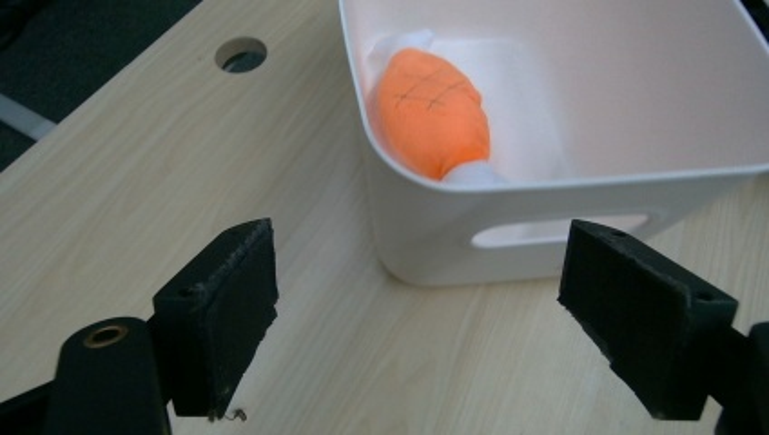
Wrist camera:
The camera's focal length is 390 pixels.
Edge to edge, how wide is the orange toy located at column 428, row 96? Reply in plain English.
For the orange toy located at column 428, row 96, the width is 0.074 m.
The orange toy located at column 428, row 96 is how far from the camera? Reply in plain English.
The camera sees the orange toy located at column 428, row 96 at a depth of 0.274 m.
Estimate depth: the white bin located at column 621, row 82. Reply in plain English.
Seen from the camera, the white bin located at column 621, row 82 lies at a depth of 0.271 m.
